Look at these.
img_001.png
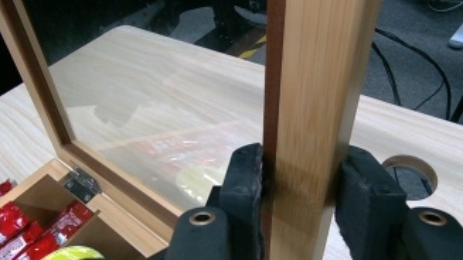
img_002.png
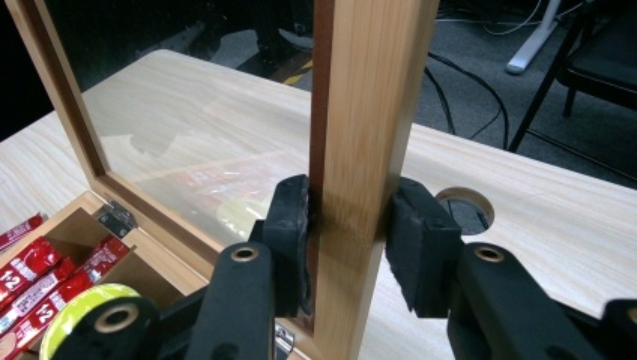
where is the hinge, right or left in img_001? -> left
